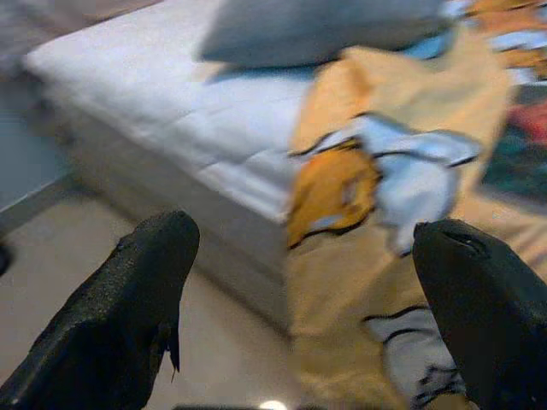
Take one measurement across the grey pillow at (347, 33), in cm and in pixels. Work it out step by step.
True span ≈ 36.9 cm
Edges: (208, 33), (433, 33)
Span in pixels = 433 - 208 = 225 px
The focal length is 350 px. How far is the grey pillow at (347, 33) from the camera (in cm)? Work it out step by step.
Depth = focal length × true span / span in pixels = 350 × 36.9 / 225 = 57.4 cm
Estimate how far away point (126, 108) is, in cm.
76.2
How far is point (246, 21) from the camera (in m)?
0.57
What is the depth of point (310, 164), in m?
0.44
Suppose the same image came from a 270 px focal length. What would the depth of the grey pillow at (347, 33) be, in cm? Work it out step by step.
Depth = focal length × true span / span in pixels = 270 × 36.9 / 225 = 44.3 cm
